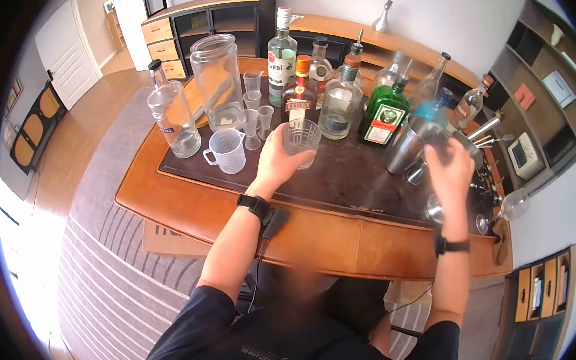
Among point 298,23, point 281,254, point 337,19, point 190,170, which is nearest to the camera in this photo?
point 281,254

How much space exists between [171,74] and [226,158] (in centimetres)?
201.7

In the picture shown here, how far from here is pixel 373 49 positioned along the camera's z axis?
1.29m

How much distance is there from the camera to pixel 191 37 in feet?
4.26

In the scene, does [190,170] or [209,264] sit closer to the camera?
[209,264]

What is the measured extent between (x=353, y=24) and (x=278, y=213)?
167.5 centimetres

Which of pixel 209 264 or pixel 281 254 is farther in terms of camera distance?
pixel 281 254

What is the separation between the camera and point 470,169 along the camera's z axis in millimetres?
256

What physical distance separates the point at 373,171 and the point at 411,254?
23.8 centimetres

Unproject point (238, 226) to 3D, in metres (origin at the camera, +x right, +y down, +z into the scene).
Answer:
(-0.089, 0.083, 0.349)

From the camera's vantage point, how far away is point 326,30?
1056 millimetres

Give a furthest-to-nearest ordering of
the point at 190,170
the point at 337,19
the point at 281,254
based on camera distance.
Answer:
1. the point at 337,19
2. the point at 190,170
3. the point at 281,254

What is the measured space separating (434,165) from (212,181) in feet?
1.57

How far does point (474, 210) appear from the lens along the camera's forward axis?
426 mm

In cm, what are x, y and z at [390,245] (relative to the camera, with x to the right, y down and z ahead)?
(22.9, 14.9, 39.6)

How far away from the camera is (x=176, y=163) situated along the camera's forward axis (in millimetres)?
497

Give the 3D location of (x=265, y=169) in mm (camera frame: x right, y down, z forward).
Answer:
(-43, -21, 385)

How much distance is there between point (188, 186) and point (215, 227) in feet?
0.43

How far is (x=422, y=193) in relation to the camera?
1.540ft

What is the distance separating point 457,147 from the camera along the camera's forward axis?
0.26 m

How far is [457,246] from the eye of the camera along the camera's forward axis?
24.8 centimetres

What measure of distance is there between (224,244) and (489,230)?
799mm

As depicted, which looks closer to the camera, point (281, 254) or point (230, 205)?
point (281, 254)
